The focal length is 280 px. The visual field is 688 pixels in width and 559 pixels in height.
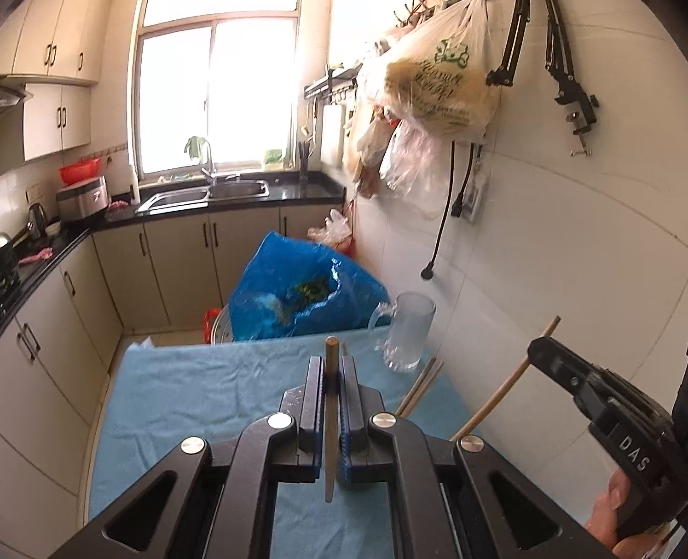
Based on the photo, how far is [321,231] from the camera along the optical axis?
1340mm

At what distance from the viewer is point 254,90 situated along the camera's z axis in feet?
5.07

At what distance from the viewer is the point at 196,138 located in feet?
4.47

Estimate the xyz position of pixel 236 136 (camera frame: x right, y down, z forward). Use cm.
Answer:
(-73.1, -100.4, 168.3)

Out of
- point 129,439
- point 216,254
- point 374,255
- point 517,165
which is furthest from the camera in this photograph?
point 216,254

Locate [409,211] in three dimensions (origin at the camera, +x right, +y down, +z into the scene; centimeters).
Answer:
(21.0, -21.7, 86.7)

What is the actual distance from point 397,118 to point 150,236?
1312 millimetres

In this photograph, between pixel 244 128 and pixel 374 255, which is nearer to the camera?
pixel 374 255

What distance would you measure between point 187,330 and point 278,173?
1.20 m

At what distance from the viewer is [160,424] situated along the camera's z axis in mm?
380

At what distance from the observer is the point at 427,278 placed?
0.77 m

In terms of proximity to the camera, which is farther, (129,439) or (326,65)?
(326,65)

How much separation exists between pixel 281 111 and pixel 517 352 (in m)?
1.93

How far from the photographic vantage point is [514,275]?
49.6 cm

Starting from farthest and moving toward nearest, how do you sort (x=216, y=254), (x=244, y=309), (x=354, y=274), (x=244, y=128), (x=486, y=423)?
(x=244, y=128), (x=216, y=254), (x=354, y=274), (x=244, y=309), (x=486, y=423)

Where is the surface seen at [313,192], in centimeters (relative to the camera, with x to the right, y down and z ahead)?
(-17.0, -49.3, 153.5)

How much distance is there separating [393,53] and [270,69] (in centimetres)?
158.5

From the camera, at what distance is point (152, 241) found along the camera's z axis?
4.080ft

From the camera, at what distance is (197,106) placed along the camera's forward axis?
1481mm

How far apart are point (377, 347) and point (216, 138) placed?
1.80 metres

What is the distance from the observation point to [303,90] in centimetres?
156.9

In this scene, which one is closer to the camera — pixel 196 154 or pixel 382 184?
pixel 382 184

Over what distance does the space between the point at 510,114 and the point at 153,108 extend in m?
2.09
